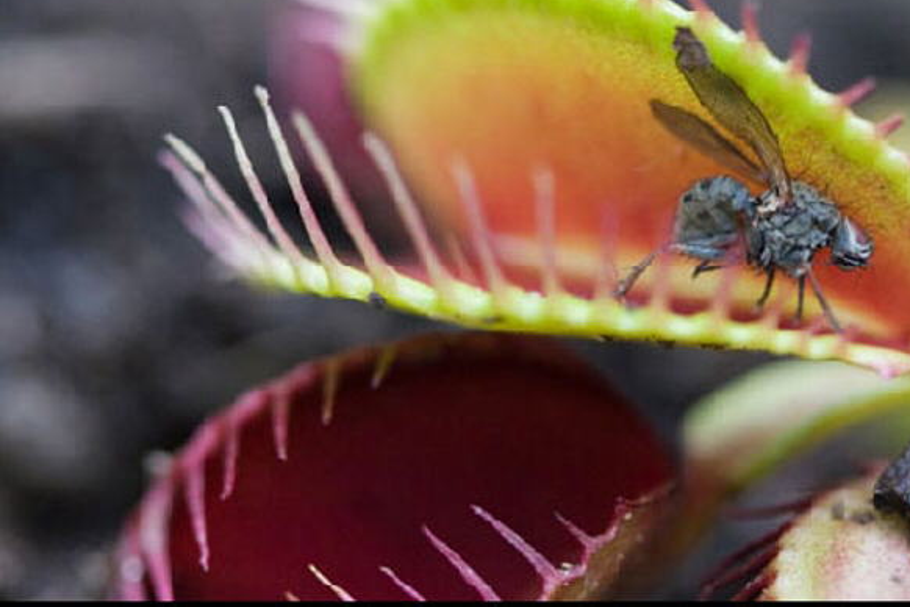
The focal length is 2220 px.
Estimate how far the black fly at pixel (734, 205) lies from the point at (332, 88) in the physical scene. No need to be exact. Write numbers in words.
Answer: twenty-seven millimetres
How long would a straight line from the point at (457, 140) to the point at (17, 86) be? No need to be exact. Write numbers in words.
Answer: twenty-six millimetres
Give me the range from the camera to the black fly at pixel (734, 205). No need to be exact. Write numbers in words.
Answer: seventy-four millimetres
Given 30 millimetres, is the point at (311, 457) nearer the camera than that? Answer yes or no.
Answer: no
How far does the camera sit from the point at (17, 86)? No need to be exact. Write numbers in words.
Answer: one hundred four millimetres
